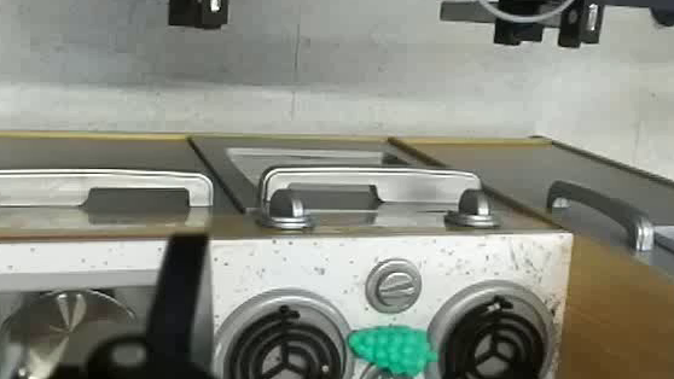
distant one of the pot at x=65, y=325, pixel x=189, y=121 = pixel x=189, y=121
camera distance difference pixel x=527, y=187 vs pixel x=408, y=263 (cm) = 24
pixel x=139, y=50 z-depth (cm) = 131
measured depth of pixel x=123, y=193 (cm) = 90
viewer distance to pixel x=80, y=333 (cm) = 79
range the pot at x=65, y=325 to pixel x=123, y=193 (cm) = 16
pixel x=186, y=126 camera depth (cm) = 135
